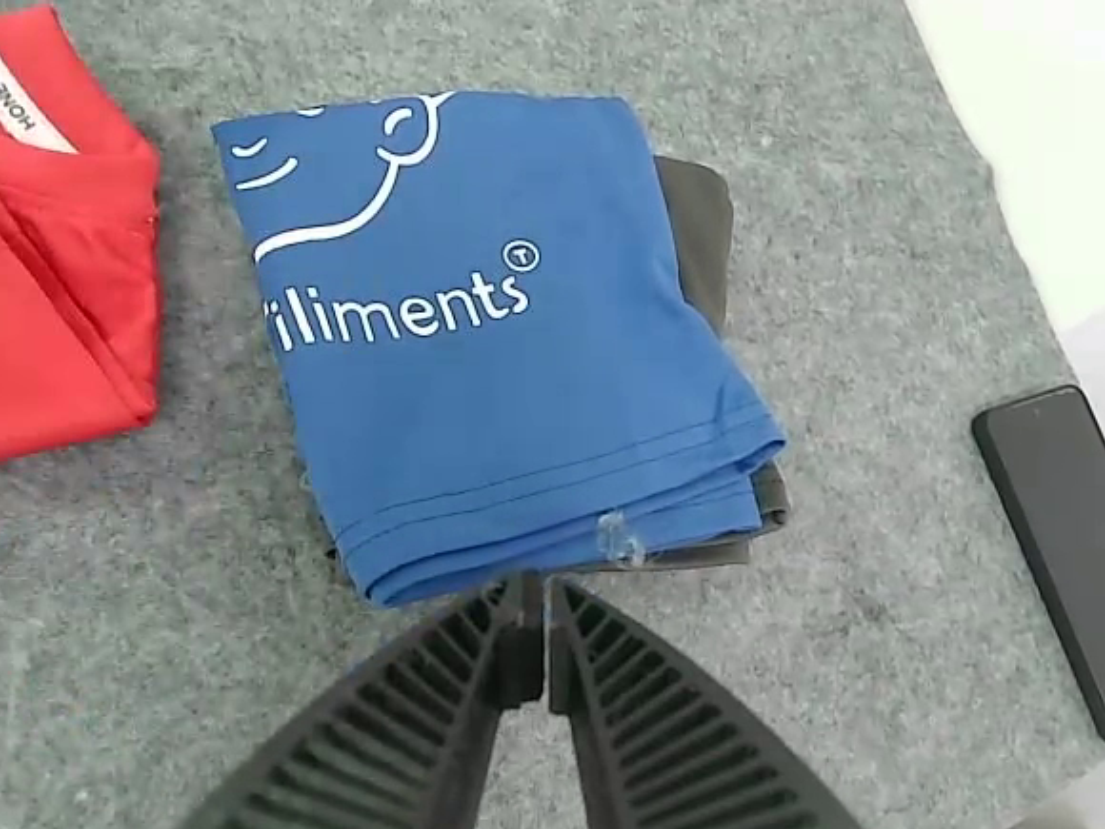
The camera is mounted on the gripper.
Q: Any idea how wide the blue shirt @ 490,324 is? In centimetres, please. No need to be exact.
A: 14 centimetres
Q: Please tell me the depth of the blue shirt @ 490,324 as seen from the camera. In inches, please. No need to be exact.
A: 11 inches
